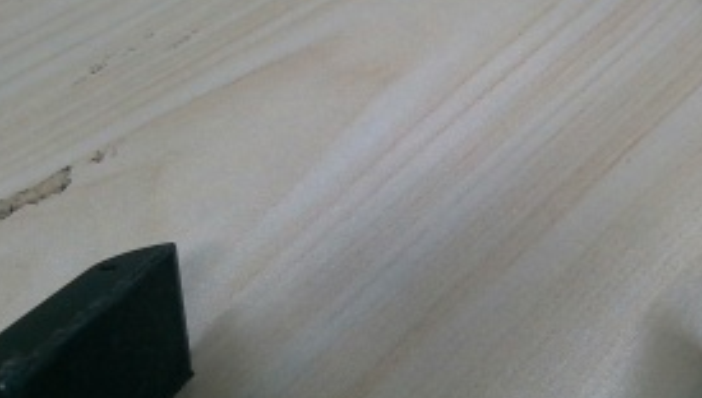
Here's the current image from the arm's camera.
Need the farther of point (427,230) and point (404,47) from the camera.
point (404,47)

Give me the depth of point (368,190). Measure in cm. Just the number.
11.3

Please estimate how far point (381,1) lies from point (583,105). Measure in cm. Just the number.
5.6

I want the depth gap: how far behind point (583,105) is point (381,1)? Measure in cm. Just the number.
2.1

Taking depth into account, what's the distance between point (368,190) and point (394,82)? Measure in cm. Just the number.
2.9

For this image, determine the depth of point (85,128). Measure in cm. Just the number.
12.7

